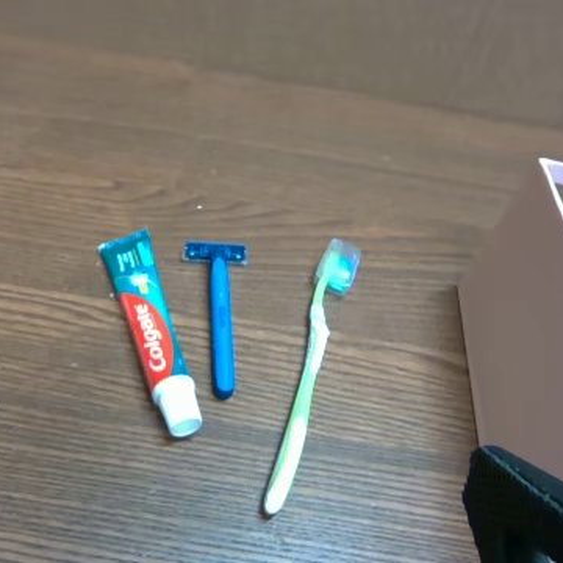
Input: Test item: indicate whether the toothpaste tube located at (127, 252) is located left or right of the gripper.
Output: Left
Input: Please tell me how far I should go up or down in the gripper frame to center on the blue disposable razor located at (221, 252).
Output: 5.8 cm down
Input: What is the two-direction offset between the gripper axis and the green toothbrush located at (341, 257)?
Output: 8.3 cm right / 6.5 cm down
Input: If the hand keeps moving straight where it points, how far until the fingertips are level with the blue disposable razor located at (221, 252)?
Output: 24.1 cm
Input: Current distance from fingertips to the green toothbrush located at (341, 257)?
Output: 27.1 cm
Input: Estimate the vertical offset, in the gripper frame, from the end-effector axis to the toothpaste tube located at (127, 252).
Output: 5.0 cm down
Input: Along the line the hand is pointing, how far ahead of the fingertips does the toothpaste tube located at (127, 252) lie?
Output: 22.1 cm
